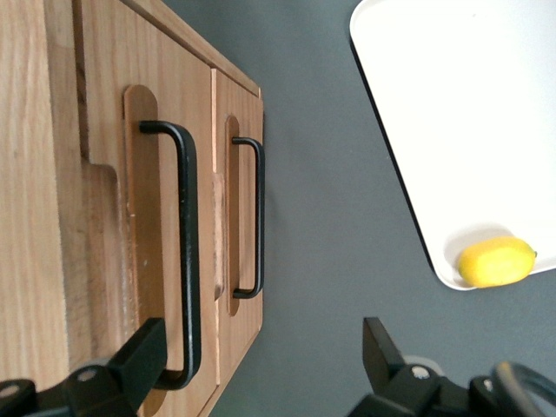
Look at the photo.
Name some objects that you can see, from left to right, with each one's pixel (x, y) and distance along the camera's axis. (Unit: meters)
1. wooden cabinet: [89, 251]; 0.166 m
2. white tray: [463, 91]; 0.401 m
3. yellow lemon: [506, 260]; 0.373 m

